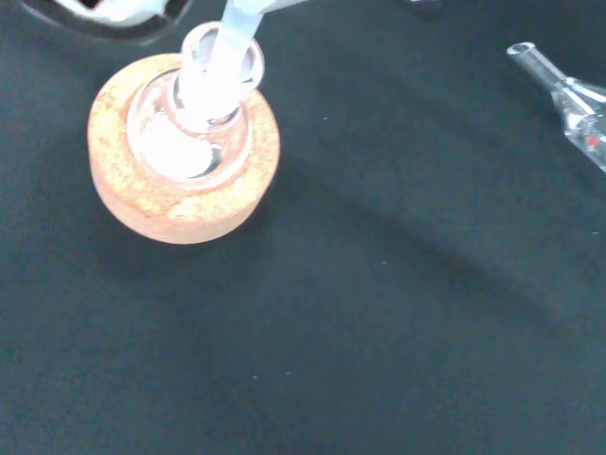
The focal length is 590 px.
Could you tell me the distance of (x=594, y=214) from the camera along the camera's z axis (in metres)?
0.344

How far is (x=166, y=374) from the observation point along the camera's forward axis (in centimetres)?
24.6

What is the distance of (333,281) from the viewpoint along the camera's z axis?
28.1 centimetres

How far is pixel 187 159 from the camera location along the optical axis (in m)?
0.227

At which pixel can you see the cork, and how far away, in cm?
(181, 201), 23.4 cm

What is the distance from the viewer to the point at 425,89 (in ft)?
1.095

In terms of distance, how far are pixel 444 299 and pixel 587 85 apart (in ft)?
0.568

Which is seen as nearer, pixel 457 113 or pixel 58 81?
pixel 58 81

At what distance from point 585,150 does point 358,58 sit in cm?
14.8

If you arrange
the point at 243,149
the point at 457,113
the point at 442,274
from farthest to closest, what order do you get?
the point at 457,113
the point at 442,274
the point at 243,149

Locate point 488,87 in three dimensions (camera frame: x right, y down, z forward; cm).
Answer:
(10.8, -8.2, 34.9)

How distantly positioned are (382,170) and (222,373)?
0.431 ft

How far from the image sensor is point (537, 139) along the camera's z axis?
0.348 meters

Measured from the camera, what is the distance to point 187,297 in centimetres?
25.8

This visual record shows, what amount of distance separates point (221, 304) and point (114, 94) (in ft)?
0.321

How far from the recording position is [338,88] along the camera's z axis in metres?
0.316

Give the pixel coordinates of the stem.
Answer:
(240, 17)

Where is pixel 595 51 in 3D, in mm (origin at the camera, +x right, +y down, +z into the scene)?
(189, -114, 387)

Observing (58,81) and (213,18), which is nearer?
(58,81)
